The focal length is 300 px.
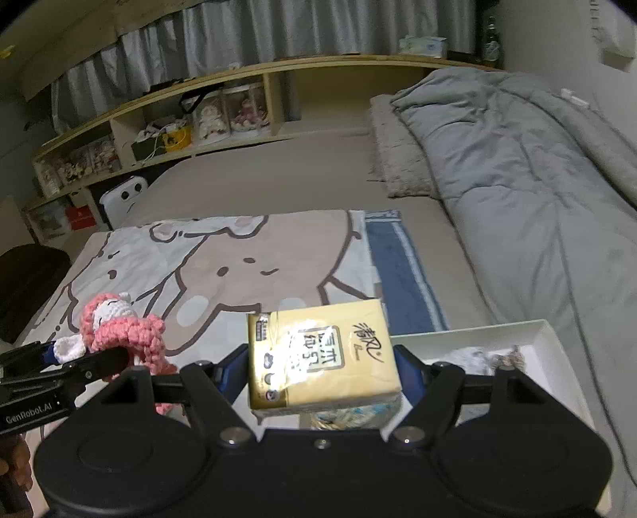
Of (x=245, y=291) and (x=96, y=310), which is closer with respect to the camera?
(x=96, y=310)

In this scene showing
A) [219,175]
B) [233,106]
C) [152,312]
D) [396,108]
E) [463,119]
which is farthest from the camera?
[233,106]

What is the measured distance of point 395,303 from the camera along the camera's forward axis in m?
0.411

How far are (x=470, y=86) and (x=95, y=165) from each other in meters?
1.594

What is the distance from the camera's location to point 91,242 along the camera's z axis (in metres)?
0.593

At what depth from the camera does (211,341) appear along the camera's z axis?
0.390 metres

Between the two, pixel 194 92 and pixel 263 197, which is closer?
pixel 263 197

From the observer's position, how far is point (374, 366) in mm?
119

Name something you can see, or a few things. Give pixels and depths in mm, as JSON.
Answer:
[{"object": "yellow tissue pack", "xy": [321, 355], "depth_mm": 122}, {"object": "white box", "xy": [546, 331], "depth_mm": 300}]

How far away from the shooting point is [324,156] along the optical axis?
86.1cm

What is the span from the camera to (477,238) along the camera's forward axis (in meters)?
0.455

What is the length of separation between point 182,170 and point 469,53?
3.917 ft

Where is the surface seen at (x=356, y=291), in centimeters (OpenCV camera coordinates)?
(4.4, 2.2, 42.8)

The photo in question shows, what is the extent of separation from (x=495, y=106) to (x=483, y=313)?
0.545 metres

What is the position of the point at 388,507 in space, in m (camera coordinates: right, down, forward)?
(0.010, 0.038, 0.037)

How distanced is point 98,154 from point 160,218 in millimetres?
903

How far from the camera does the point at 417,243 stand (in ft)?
1.790

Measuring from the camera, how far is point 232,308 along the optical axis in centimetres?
43.3
